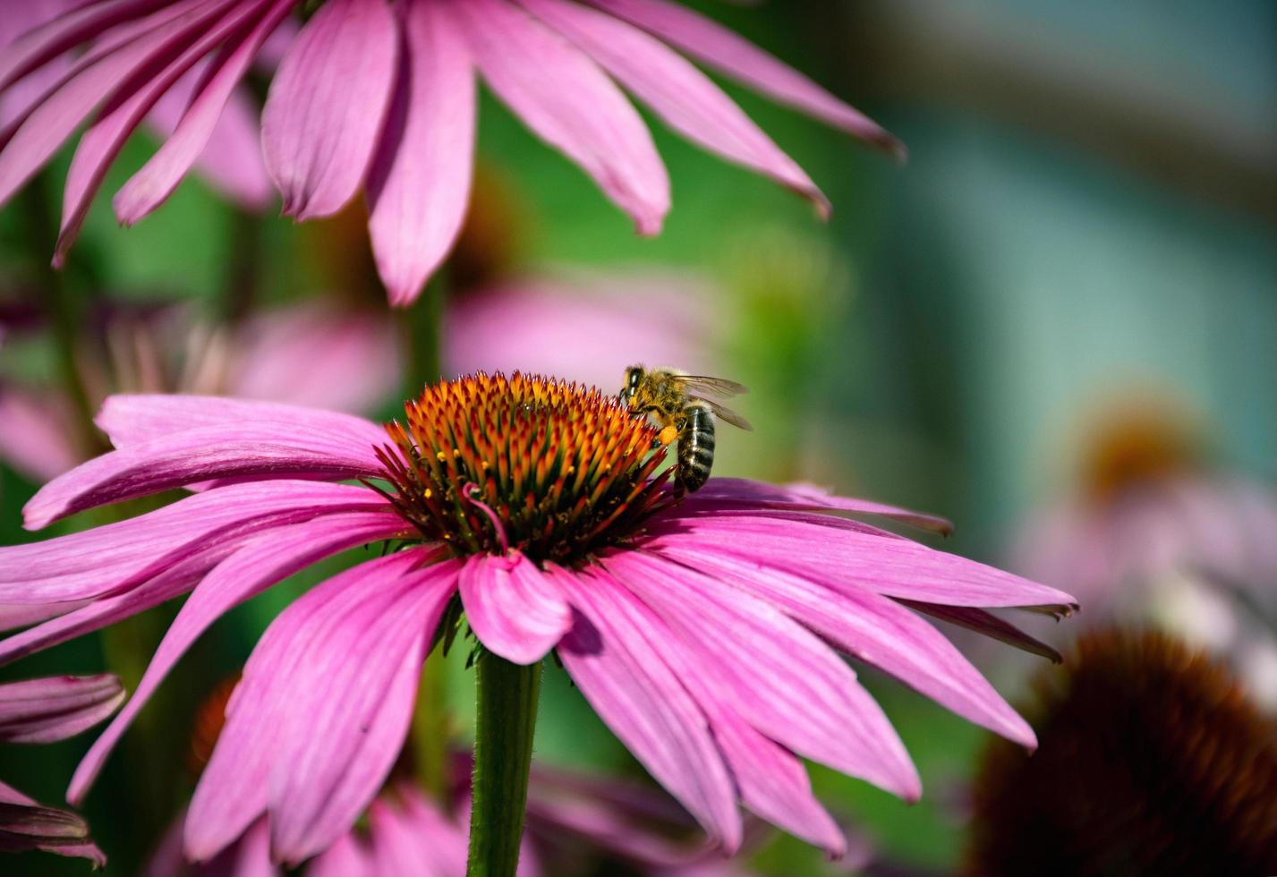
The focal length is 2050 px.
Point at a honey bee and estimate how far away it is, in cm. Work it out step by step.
Pixel: (684, 415)
Endpoints: (642, 365), (712, 464)
Size in the image = √((712 - 642)² + (464 - 365)²) = 121 px
Actual size ≈ 1.4 cm
Depth = focal length · actual size / size in the image = 2050 · 1.4 / 121 = 23.7 cm
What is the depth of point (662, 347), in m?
0.335
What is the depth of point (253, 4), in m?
0.190
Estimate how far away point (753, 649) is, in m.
0.162
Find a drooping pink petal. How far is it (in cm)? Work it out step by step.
Pixel: (864, 562)
Endpoints: (652, 527), (1070, 600)
Size in the image = √((1070 - 652)² + (600 - 527)²) = 424 px
Actual size ≈ 3.6 cm
Depth = focal length · actual size / size in the image = 2050 · 3.6 / 424 = 17.4 cm
